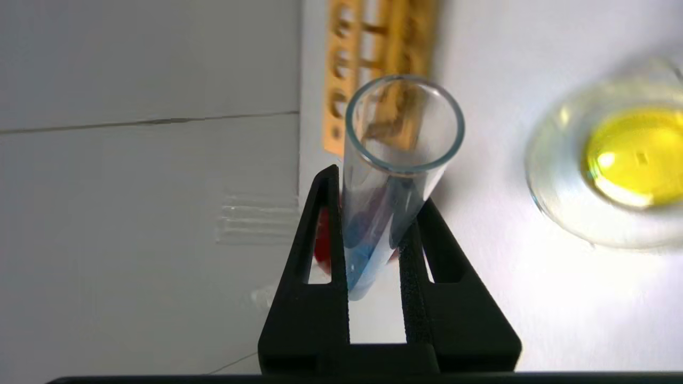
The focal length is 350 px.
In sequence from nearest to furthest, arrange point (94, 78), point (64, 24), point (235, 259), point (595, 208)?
point (595, 208) < point (64, 24) < point (94, 78) < point (235, 259)

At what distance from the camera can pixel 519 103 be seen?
244 millimetres

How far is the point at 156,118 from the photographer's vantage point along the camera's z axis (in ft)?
1.269

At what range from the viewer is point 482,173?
0.912 ft

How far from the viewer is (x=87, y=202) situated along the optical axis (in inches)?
14.94

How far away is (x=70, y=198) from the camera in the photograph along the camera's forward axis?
1.211 ft

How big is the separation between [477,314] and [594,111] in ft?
0.644

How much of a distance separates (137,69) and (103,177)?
0.125 m

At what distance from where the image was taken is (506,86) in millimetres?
250

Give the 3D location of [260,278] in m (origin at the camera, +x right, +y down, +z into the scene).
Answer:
(-0.126, 0.144, 0.556)

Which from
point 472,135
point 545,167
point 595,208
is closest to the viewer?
point 595,208

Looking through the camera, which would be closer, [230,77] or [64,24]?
[64,24]

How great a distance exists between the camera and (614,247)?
0.212 meters

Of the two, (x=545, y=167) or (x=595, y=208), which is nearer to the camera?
(x=595, y=208)

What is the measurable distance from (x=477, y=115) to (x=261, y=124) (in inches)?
11.25

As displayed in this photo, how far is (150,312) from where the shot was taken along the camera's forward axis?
1.529 feet

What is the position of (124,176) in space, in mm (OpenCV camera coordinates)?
(-243, -15, 390)

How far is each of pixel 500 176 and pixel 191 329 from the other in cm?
48.0

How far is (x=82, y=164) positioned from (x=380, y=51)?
331mm

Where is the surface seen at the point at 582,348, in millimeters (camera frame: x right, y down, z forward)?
(171, 111, 238)

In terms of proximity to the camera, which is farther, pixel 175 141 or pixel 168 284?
pixel 168 284

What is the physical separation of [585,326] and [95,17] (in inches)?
19.20

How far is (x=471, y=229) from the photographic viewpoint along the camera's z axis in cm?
29.5
